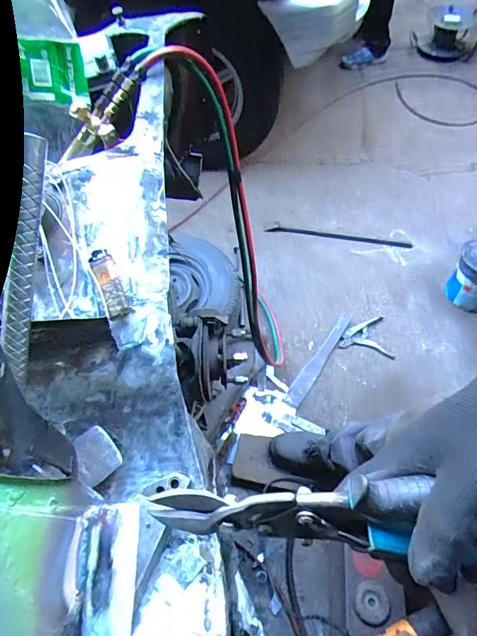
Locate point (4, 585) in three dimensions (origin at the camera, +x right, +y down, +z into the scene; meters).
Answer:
(-0.130, 0.148, 0.231)

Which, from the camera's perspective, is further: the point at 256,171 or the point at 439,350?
the point at 256,171

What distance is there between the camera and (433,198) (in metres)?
1.94

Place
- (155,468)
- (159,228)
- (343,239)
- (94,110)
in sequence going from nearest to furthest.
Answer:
(155,468) < (159,228) < (94,110) < (343,239)

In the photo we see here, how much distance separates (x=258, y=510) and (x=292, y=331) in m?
1.29

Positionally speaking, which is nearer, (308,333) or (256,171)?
(308,333)

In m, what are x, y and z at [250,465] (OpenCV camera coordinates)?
(0.037, 0.443, 1.246)

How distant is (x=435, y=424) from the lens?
24.9cm

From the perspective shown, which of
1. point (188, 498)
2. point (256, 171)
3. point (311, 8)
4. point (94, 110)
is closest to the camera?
point (188, 498)

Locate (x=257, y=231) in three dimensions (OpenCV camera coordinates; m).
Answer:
(0.082, -0.378, 1.819)

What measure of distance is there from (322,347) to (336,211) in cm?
74.2

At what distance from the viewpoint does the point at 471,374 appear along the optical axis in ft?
4.70

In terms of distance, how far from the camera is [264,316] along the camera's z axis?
1.53m

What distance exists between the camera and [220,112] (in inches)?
28.28

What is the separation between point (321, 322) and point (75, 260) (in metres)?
1.23

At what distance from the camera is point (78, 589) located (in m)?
0.23

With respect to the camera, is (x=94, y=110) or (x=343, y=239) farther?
(x=343, y=239)

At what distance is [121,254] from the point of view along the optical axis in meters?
0.45

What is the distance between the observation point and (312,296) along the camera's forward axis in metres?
1.64

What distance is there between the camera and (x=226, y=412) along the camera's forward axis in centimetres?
133.8

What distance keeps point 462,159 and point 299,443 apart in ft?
5.70

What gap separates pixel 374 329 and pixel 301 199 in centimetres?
74.5

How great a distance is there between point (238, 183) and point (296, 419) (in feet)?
2.75
